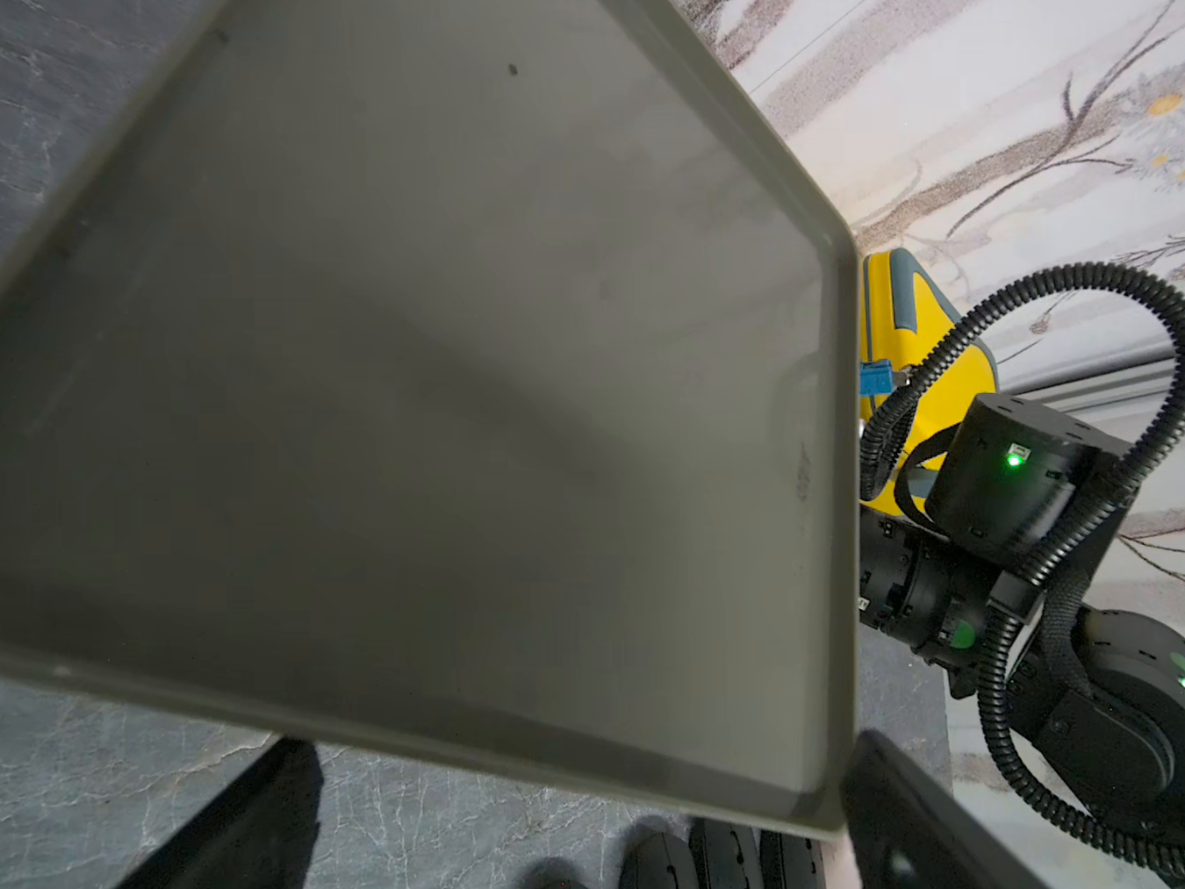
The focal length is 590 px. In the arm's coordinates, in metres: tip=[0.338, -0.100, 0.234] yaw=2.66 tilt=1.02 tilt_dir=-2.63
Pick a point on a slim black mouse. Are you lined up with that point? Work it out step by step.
Slim black mouse: at (724, 842)
Spot straight below the gripper: (514, 748)
Error right in the image ≈ 0.312 m
Error up in the image ≈ -0.104 m
Image right, in the arm's axes = (cos(yaw), sin(yaw)) = (cos(2.66), sin(2.66)) = (-0.886, 0.463)
Image up, in the arm's axes = (-sin(yaw), cos(yaw)) = (-0.463, -0.886)
Move = error right × image right + error up × image up = 0.312 × (-0.886, 0.463) + (-0.104) × (-0.463, -0.886) = (-0.228, 0.237) m
Goal = tip + move = (0.338, -0.100) + (-0.228, 0.237) = (0.110, 0.137) m
Length of the move = √((-0.228)² + 0.237²) = 0.329 m
Lined up (within 0.02 m)? 0.329 ≥ 0.02, so no
